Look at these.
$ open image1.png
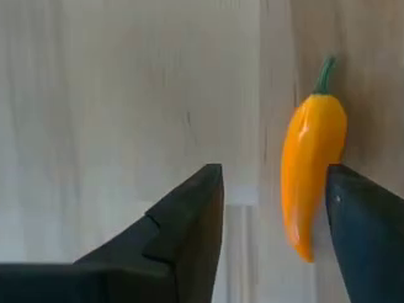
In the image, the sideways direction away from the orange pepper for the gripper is left.
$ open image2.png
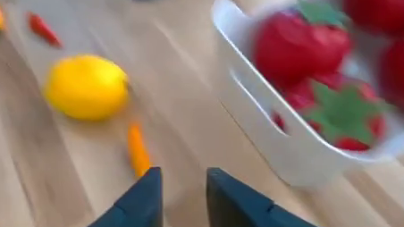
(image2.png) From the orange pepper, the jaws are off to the right as seen in the photo.
